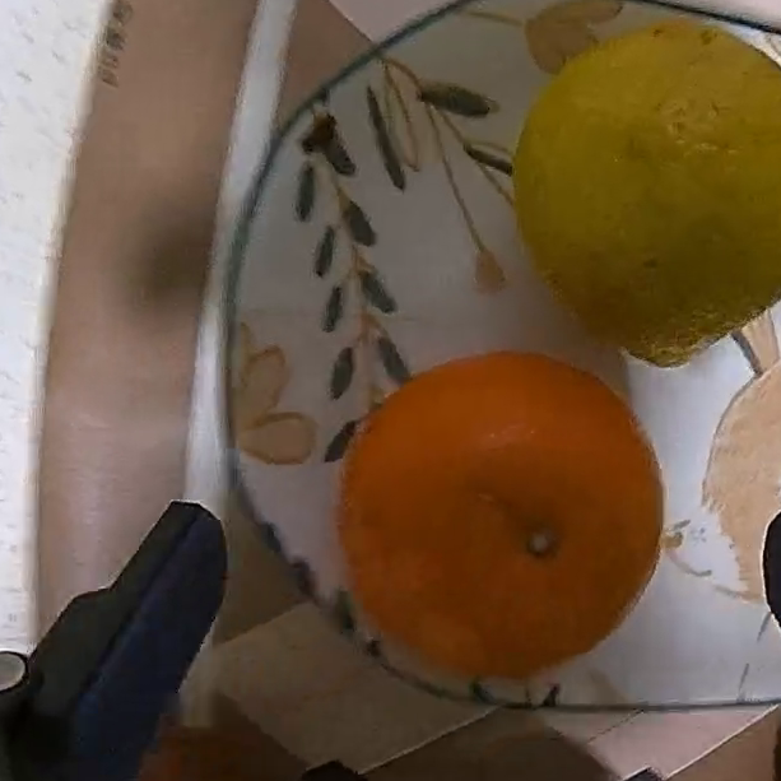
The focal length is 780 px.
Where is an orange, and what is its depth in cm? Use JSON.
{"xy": [502, 489], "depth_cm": 12.5}
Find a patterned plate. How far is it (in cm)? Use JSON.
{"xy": [375, 260], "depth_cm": 16.9}
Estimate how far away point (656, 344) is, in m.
0.147
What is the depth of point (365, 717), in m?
0.174
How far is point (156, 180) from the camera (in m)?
0.174
